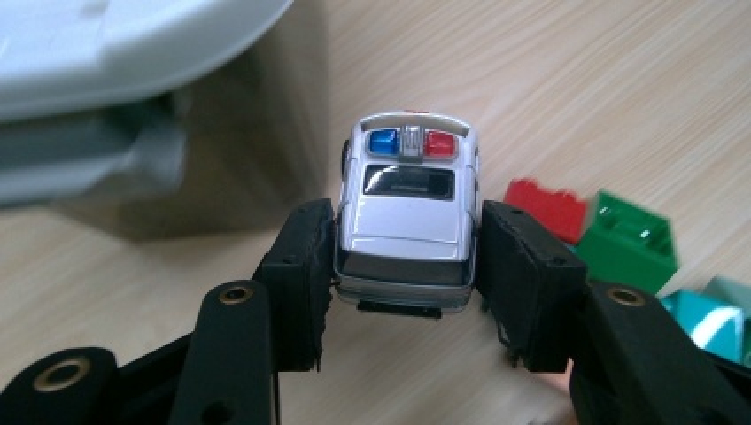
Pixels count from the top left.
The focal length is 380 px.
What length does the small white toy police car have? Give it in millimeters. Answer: 53
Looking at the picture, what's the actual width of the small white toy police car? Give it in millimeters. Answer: 35
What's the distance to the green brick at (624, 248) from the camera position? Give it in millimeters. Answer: 141
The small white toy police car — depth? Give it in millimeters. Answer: 95
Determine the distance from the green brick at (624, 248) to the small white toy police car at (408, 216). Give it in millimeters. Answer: 97
